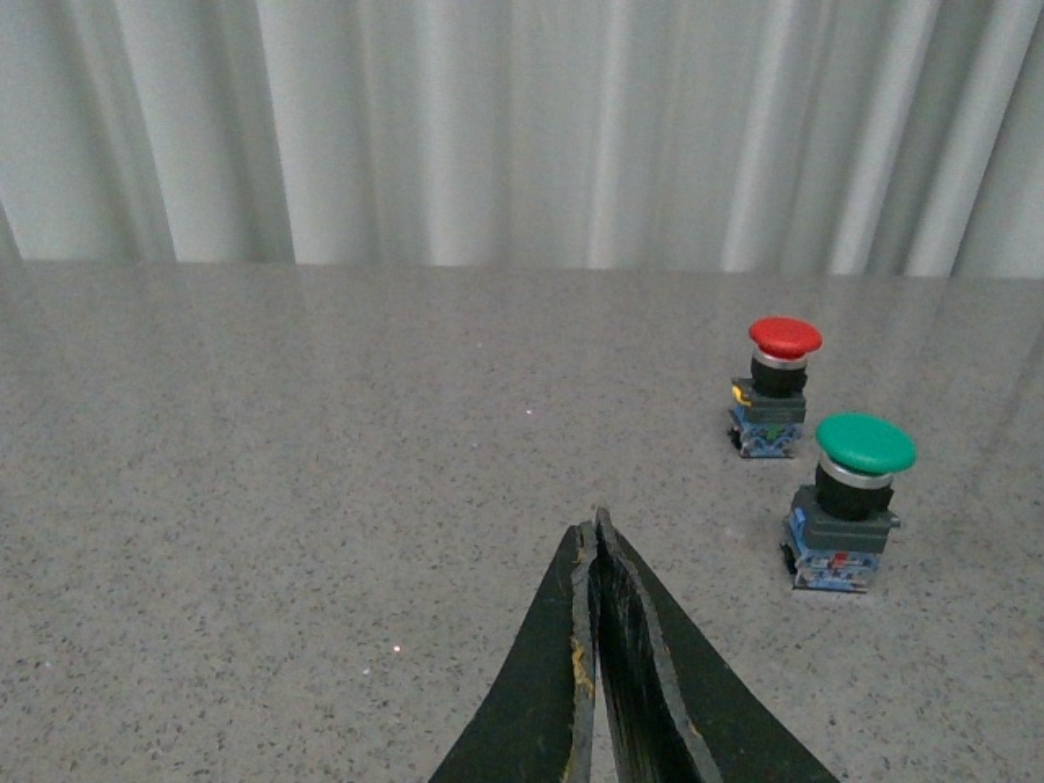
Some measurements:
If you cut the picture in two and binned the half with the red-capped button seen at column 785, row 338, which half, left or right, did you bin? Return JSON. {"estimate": "right"}
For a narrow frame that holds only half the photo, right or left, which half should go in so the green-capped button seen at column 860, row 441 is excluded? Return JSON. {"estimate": "left"}
